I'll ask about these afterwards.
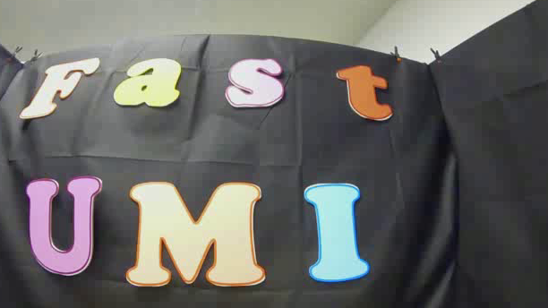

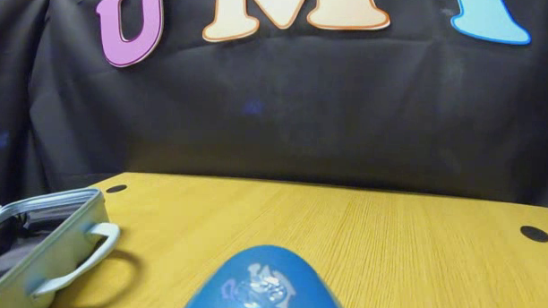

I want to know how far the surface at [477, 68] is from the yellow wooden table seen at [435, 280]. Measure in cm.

42.7

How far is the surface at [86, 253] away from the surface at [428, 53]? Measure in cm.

63.0

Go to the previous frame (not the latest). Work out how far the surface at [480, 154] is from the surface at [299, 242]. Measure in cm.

71.2

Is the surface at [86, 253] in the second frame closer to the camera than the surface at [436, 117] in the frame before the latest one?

Yep.

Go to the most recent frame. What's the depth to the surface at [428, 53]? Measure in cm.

43.4

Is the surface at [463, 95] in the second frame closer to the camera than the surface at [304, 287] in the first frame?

Yep.

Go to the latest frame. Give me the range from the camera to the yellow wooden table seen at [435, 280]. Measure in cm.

23.4

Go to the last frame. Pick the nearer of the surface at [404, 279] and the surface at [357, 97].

surface at [404, 279]

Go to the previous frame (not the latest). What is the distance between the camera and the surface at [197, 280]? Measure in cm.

61.0

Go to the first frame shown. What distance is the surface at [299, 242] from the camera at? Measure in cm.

70.0

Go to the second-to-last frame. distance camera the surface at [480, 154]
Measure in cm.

81.0

